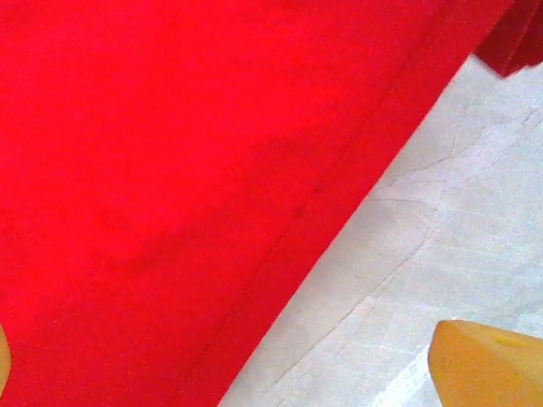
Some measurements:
remaining TCP advance to the cloth at (145, 141), in metres?
Answer:
Around 0.123m to go.
For the fingers to point straight at the cloth at (145, 141), how much horizontal and vertical travel is needed, in metres?
Answer:
Move 0.034m to the left and 0.003m up.
